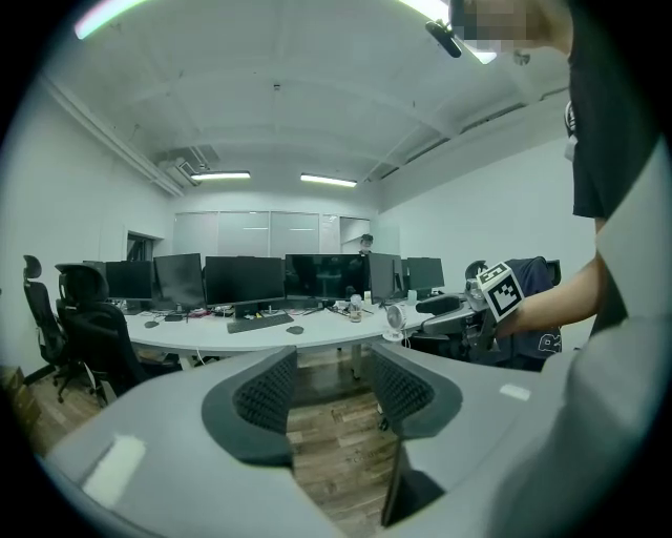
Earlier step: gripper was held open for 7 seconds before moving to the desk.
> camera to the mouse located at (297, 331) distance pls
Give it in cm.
Around 83 centimetres.
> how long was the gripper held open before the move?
7 seconds
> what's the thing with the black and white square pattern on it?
It's a cube-shaped fiducial marker.
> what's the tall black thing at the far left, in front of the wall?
It's an office chair with a headrest.
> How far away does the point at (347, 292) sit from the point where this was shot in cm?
Around 122 centimetres.
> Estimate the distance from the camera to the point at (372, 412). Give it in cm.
Around 97 centimetres.
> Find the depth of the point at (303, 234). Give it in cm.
Around 373 centimetres.
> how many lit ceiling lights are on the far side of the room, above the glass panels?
There are two lit ceiling lights there.
